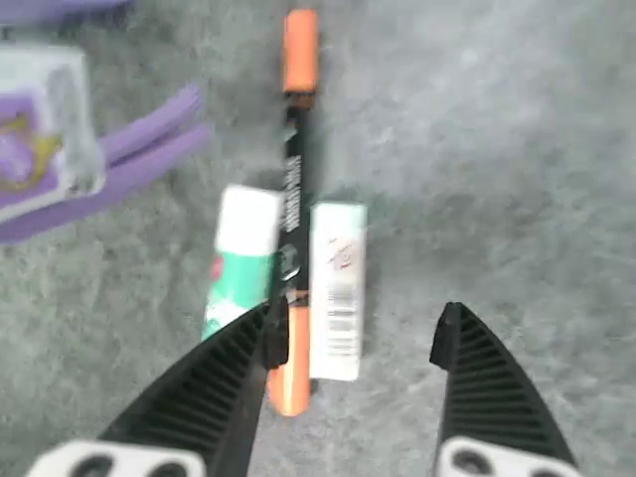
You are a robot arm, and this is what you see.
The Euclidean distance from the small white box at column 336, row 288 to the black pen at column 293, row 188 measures 4 centimeters.
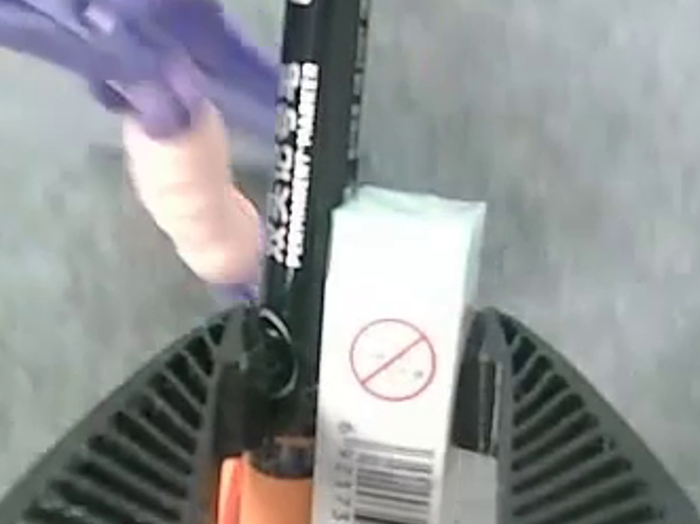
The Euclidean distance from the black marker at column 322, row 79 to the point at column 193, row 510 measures 6 centimeters.
